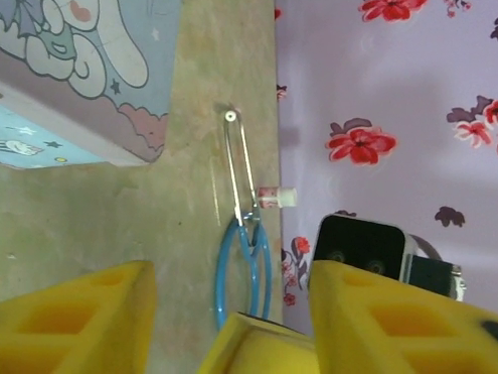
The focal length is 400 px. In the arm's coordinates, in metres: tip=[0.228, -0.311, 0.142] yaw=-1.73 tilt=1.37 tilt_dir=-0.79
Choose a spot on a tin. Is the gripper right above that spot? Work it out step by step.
Tin: pixel (36, 11)
Where the gripper would land: left of the picture
Error right in the picture: about -0.026 m, after correcting for the viewing angle (in raw pixels, the point is right of the landing spot)
Error up in the picture: about 0.067 m
Picture right, in the arm's axes = (cos(yaw), sin(yaw)) = (cos(-1.73), sin(-1.73)) = (-0.159, -0.987)
Picture up, in the arm's axes = (-sin(yaw), cos(yaw)) = (0.987, -0.159)
Move = error right * picture right + error up * picture up = -0.026 * (-0.159, -0.987) + 0.067 * (0.987, -0.159) = (0.070, 0.015) m
Goal = tip + move = (0.228, -0.311) + (0.070, 0.015) = (0.298, -0.296) m
Length of the move = sqrt(0.070^2 + 0.015^2) = 0.072 m
Lined up (within 0.02 m)? 0.072 >= 0.02, so no
